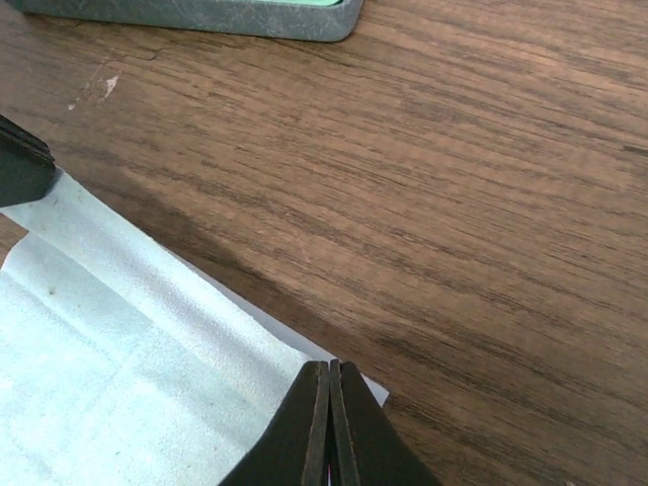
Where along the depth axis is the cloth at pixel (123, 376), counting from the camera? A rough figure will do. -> 12 centimetres.
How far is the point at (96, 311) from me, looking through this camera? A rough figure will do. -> 13 centimetres.
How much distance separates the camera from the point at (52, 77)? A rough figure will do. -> 17 centimetres.
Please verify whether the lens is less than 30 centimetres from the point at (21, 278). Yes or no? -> Yes.
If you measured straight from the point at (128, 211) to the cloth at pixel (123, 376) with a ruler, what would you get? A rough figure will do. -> 6 centimetres.
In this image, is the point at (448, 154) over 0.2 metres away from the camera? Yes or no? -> No.
